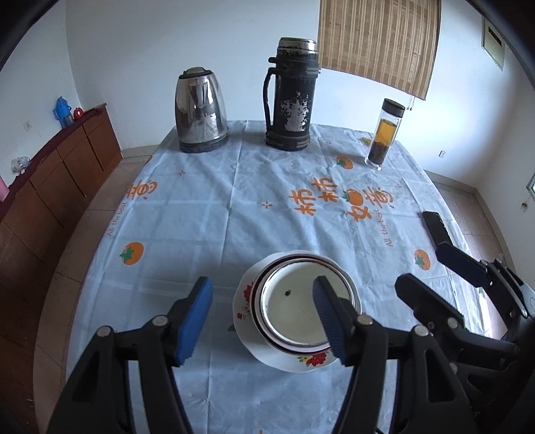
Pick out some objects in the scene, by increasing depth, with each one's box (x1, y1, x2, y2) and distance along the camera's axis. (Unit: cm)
white floral plate: [233, 250, 360, 373], 23.4 cm
white enamel bowl: [233, 251, 360, 372], 25.4 cm
black thermos: [263, 37, 319, 151], 37.2 cm
glass tea bottle: [364, 98, 405, 170], 39.3 cm
stainless steel electric kettle: [175, 67, 228, 153], 50.6 cm

